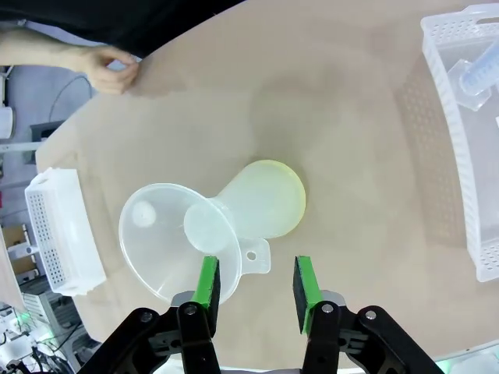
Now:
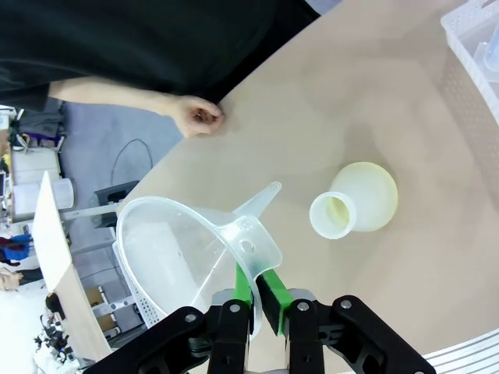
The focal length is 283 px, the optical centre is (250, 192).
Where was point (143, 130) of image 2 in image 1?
hidden
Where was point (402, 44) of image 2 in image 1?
[367, 34]
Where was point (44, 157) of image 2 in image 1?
out of view
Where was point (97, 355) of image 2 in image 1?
[9, 299]
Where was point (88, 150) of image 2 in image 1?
[34, 81]
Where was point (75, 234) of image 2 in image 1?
[7, 167]
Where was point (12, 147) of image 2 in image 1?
out of view
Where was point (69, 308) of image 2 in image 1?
out of view
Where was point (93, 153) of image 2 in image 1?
[38, 85]
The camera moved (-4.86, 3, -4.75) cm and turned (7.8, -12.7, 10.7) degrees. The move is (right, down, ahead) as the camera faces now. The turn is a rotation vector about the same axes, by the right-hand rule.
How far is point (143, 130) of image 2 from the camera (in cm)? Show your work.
Same point in image 1: hidden, so can't triangulate
Estimated depth ≈ 210.6 cm
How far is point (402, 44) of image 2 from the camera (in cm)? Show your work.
Same point in image 1: (367, 34)
Lens distortion: too large to triangulate
Estimated depth ≈ 33.5 cm
